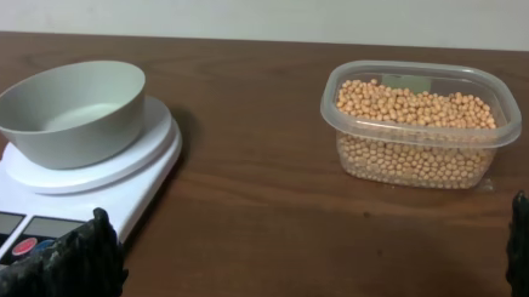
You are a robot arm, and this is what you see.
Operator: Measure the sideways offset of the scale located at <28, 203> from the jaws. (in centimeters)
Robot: Measured left/right from the fingertips, the scale located at <28, 203> sits 21.7 cm to the left.
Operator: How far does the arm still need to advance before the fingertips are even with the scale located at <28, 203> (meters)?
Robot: Looking down the gripper's axis, the fingertips are behind the scale located at <28, 203> by 0.173 m.
